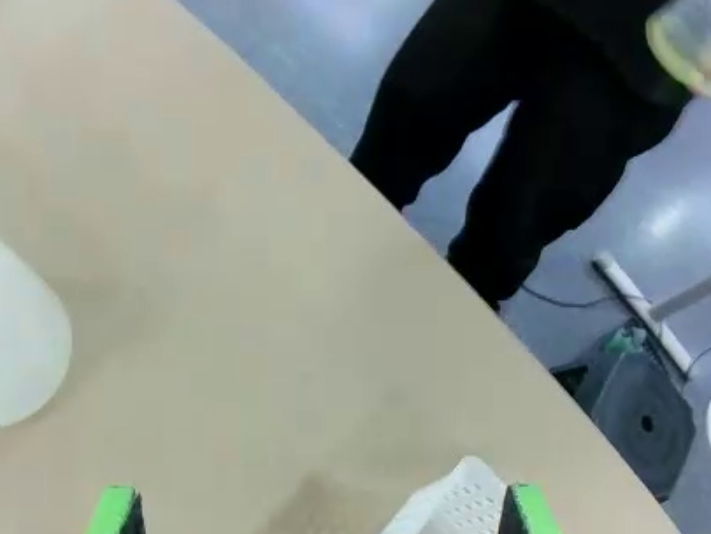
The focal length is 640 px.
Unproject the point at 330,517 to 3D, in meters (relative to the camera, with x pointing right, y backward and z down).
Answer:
(-0.014, -0.384, 0.159)

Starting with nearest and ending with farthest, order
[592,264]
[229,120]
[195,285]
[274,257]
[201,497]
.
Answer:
[201,497]
[195,285]
[274,257]
[229,120]
[592,264]

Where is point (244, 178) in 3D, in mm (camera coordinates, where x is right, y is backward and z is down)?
(-82, -474, -68)

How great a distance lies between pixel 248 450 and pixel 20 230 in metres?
0.213

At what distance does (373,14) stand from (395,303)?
1.657 meters

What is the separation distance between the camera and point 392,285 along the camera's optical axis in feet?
1.576

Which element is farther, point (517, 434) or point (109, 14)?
point (109, 14)

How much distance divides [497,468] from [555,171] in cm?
50.3

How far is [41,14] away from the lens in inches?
18.73

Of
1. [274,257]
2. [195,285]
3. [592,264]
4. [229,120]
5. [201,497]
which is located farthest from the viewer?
[592,264]

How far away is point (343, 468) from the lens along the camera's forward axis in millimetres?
402

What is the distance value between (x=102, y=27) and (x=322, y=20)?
1.430m

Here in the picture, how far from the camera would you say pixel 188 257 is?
0.427 m

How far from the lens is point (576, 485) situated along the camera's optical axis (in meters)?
0.468

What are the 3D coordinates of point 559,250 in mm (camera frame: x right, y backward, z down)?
(606, -1839, -58)

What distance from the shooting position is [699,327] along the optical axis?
2.006 meters

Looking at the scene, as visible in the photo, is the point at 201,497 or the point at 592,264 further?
the point at 592,264

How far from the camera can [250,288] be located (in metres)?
0.434

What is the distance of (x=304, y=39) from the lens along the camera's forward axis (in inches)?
68.91

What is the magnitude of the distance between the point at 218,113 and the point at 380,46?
147.7 cm

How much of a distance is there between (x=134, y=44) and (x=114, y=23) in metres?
0.032

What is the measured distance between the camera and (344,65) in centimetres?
175.7

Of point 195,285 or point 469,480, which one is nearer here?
point 469,480
